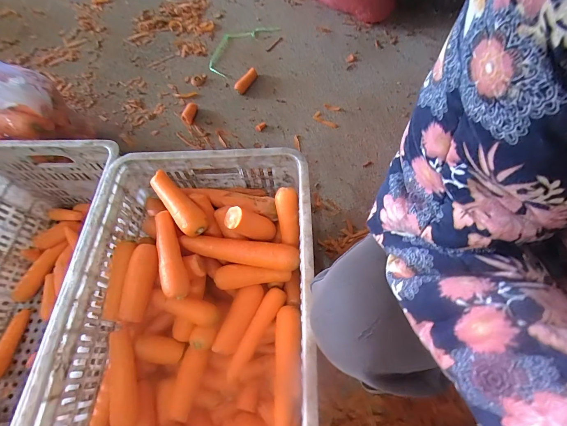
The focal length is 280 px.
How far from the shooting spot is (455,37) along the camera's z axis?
171 mm

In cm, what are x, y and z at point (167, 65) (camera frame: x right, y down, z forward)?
(-35.0, -44.3, 85.1)

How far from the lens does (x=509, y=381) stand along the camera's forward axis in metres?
0.17

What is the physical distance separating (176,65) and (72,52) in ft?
1.00

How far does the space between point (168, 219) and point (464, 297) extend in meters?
0.43

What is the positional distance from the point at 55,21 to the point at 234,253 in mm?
936

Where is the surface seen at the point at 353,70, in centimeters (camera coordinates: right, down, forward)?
(22.8, -46.4, 92.5)

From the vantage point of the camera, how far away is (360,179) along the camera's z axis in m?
0.78

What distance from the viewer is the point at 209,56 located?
870 mm

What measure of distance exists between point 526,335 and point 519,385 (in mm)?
31

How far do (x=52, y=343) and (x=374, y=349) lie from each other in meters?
0.41

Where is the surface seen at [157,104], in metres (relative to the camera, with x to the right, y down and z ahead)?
(-0.371, -0.321, 0.836)

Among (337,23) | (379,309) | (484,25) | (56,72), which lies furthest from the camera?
(337,23)

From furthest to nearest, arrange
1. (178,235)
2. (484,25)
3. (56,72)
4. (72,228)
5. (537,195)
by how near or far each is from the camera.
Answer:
(56,72) > (72,228) > (178,235) > (537,195) > (484,25)

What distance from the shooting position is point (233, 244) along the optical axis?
1.620 ft

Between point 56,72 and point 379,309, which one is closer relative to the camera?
point 379,309

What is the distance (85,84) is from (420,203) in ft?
3.29

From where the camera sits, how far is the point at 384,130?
848 mm

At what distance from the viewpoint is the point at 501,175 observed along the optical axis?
0.550ft

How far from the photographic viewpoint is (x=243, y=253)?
49.1cm

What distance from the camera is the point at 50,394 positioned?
0.36 meters

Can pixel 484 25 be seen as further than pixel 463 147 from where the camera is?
No

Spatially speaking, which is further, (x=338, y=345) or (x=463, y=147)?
(x=338, y=345)
